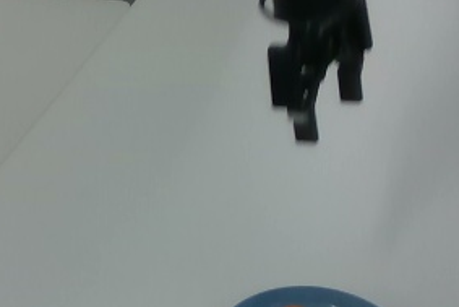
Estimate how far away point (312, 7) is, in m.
0.855
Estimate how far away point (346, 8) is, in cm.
86.1
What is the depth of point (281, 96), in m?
0.884
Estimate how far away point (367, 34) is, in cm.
95.0
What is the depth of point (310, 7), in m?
0.855
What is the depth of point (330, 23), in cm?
89.3
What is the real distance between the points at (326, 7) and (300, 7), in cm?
2.2
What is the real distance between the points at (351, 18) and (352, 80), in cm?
6.0
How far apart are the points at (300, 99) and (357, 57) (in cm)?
10.9
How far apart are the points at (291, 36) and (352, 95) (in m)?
0.125
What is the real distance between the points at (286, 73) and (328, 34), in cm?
6.0
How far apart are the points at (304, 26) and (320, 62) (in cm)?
3.7
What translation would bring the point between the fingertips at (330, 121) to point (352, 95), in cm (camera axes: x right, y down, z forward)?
2.7, -2.8, 2.2
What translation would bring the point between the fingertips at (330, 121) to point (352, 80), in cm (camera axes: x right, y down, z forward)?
2.5, -4.1, 1.3
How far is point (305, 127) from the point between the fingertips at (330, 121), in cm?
5.9
